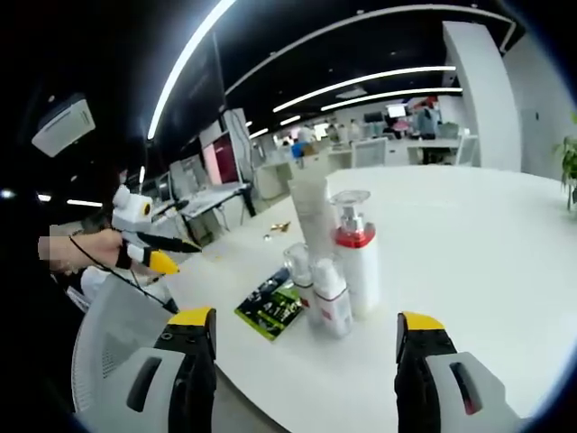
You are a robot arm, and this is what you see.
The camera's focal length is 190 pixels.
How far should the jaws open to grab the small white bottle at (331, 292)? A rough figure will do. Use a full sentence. The span of the small white bottle at (331, 292) from edge to edge is 34 mm.
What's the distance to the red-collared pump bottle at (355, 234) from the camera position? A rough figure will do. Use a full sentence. The photo places the red-collared pump bottle at (355, 234) at a depth of 183 mm.
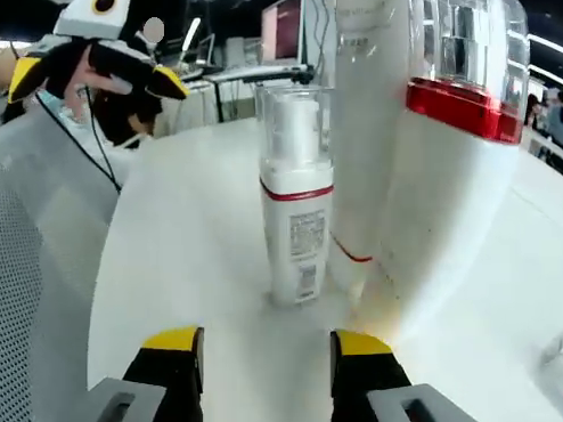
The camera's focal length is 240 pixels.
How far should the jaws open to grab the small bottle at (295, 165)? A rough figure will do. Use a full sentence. The span of the small bottle at (295, 165) from edge to edge is 30 mm.
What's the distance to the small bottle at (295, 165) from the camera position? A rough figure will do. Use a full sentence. The photo places the small bottle at (295, 165) at a depth of 90 mm.
